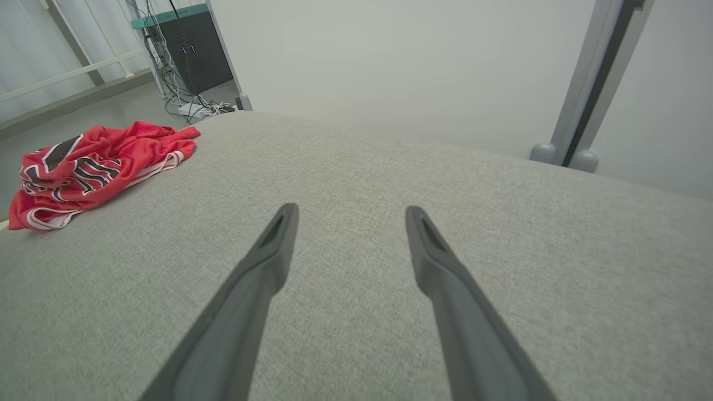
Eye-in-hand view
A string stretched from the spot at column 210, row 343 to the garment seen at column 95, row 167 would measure 36.3 cm.
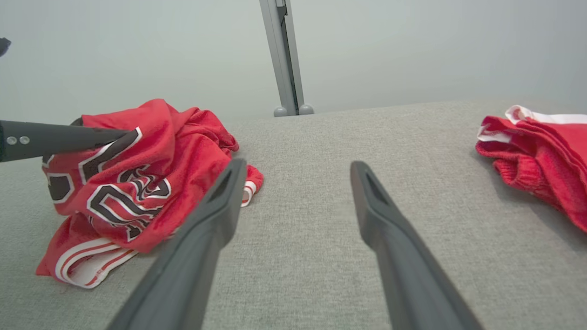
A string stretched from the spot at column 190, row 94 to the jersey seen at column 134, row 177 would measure 56.4 cm.
